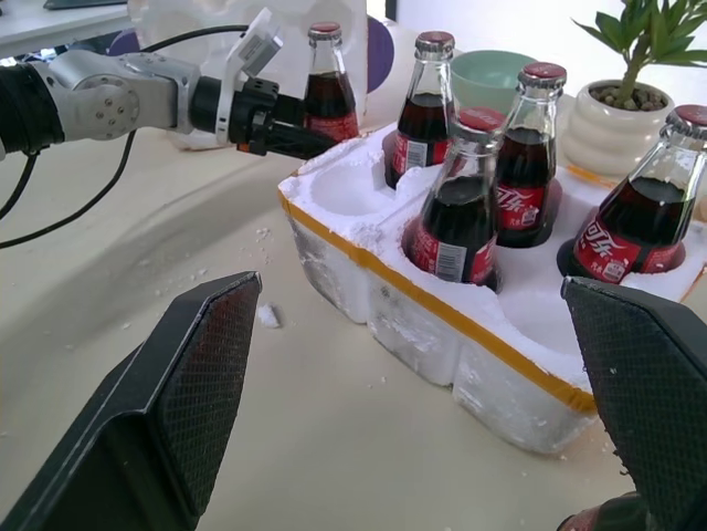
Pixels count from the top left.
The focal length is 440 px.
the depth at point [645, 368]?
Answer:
7.2 centimetres
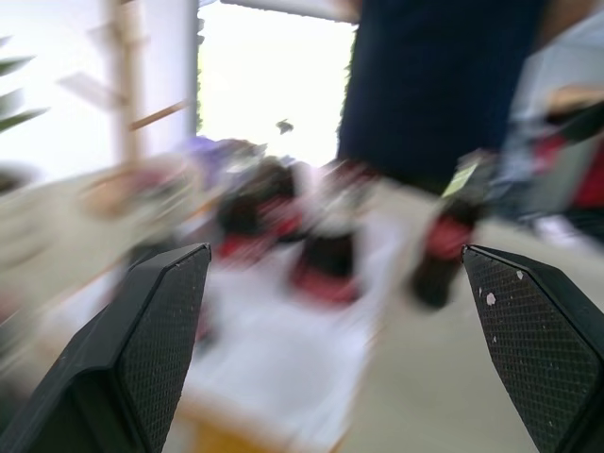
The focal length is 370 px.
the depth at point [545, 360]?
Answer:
6.9 centimetres
